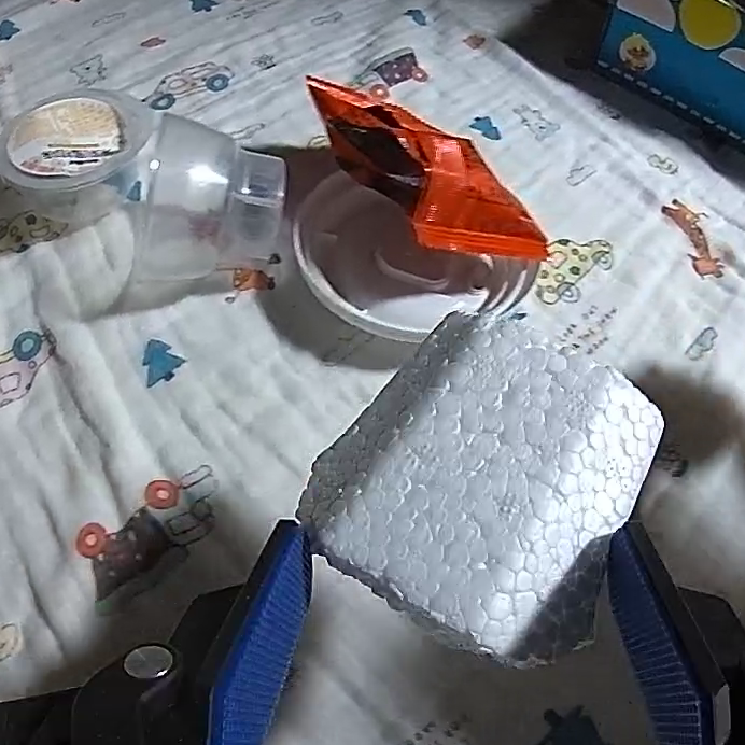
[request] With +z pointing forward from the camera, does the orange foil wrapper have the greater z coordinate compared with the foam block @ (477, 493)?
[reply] yes
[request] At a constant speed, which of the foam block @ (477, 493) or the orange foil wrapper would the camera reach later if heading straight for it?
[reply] the orange foil wrapper
